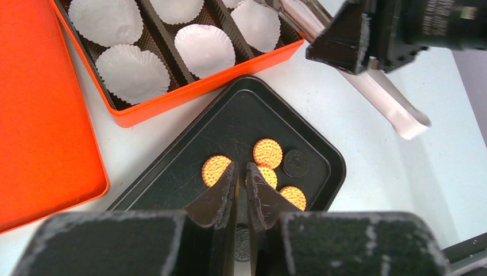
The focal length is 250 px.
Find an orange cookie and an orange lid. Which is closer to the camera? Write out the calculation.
Orange cookie: at (267, 150), depth ≈ 38.3 cm
Orange lid: at (53, 175), depth ≈ 29.6 cm
Compare the depths: 29.6 < 38.3
Closer to the camera: orange lid
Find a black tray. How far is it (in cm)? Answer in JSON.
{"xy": [247, 116], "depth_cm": 39.8}
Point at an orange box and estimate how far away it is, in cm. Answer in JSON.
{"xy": [129, 116], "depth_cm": 30.1}
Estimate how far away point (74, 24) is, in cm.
32.7
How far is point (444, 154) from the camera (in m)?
0.53
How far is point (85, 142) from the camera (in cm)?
31.5
